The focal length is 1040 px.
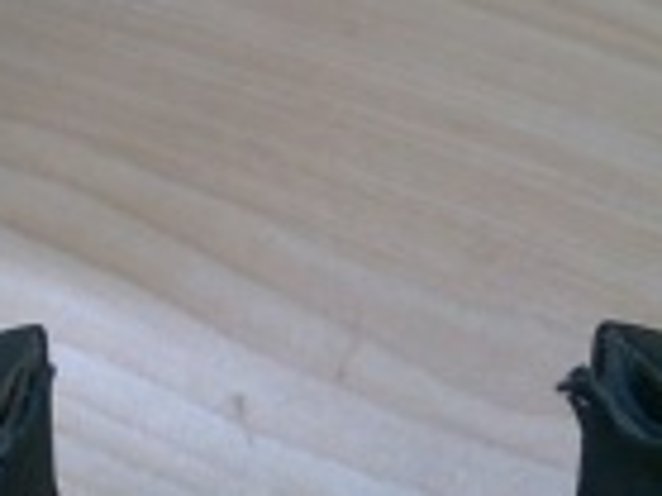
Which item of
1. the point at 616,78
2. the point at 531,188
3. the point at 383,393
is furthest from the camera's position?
the point at 616,78

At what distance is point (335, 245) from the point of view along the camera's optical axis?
19.0 centimetres

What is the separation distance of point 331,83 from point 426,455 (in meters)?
0.09

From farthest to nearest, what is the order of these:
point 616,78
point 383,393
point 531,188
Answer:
1. point 616,78
2. point 531,188
3. point 383,393

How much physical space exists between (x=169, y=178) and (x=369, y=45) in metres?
0.06

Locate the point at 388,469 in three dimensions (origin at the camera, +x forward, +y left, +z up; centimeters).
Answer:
(16.0, -0.9, -3.4)

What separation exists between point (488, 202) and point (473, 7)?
2.31 inches

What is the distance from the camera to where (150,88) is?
21.7 centimetres

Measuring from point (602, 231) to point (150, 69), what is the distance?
9.9 centimetres

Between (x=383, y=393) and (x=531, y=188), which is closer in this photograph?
(x=383, y=393)

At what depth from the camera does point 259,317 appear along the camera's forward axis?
0.587ft

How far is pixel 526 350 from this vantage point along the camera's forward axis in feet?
0.57

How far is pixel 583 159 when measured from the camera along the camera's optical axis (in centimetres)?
20.5

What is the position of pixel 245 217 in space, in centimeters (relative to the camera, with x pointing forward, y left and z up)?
(19.4, 1.6, 0.6)

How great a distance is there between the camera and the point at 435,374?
0.17 metres

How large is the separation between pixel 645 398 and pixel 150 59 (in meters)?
0.16

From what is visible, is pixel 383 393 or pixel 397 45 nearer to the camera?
pixel 383 393

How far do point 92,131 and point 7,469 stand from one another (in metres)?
0.14

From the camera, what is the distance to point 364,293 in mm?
183

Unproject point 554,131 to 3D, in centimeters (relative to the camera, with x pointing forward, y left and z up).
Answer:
(21.0, -4.3, 2.2)

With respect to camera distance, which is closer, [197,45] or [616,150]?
[616,150]

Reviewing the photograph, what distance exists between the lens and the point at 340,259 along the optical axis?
0.19m

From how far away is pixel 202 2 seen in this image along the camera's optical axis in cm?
23.7
